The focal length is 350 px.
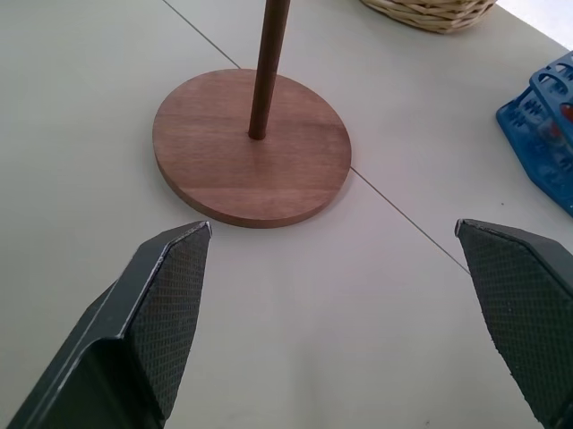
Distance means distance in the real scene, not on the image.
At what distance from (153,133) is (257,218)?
87 millimetres

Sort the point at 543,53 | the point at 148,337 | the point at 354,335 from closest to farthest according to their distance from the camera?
the point at 148,337, the point at 354,335, the point at 543,53

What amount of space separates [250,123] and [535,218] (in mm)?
236

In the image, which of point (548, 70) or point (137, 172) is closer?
point (137, 172)

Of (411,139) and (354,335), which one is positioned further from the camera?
(411,139)

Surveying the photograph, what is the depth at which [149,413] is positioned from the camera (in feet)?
0.216

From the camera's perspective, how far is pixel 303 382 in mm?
172

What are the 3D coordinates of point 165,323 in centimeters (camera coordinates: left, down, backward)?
(2.3, 2.1, -6.8)

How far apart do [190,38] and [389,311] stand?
0.266m

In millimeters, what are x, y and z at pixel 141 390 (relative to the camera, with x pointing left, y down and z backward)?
(25, 31, -62)

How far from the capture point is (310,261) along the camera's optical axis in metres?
0.212

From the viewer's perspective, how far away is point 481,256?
90 mm

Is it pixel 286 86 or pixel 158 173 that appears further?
pixel 286 86

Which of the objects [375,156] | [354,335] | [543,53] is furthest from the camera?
[543,53]

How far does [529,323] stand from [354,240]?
158 millimetres

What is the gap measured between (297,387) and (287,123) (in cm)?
17.3

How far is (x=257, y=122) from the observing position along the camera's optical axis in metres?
0.232

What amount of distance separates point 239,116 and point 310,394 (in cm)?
18.0

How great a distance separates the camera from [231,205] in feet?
0.690

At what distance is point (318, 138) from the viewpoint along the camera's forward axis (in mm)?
259

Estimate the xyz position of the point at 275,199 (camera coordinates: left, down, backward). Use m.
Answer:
(0.005, -0.009, -0.220)

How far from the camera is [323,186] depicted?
0.775 feet

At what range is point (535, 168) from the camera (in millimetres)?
300
